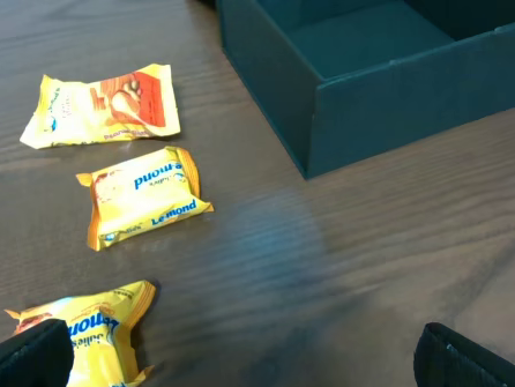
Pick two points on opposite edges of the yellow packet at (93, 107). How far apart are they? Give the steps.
Real span ~ 11.4 cm
Edges: (33, 113), (175, 99)
Span in pixels = sqrt((175 - 33)**2 + (113 - 99)**2) = 143 px
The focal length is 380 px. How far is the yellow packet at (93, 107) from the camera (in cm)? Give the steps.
Distance = focal length * real span / span in pixels = 380 * 11.4 / 143 = 30.3 cm
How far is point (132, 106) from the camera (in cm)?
28.0
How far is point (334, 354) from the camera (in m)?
0.19
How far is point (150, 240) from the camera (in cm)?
24.3
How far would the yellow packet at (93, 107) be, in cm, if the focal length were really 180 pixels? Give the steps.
Distance = focal length * real span / span in pixels = 180 * 11.4 / 143 = 14.3 cm
